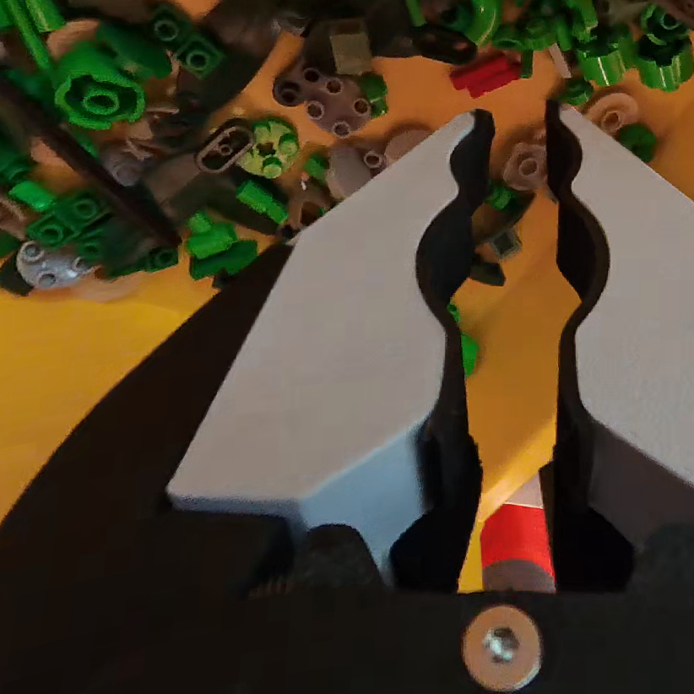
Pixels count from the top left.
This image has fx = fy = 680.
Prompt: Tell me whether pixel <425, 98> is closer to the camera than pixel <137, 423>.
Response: no

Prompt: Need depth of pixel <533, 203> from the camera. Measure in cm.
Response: 20

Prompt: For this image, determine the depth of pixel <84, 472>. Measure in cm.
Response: 8

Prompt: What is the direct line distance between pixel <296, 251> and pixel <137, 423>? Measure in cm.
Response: 3

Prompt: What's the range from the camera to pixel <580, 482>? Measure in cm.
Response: 8

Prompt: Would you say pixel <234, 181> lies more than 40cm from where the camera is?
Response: no

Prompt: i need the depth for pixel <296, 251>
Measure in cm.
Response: 10

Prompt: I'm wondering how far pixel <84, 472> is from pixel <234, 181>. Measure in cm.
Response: 11

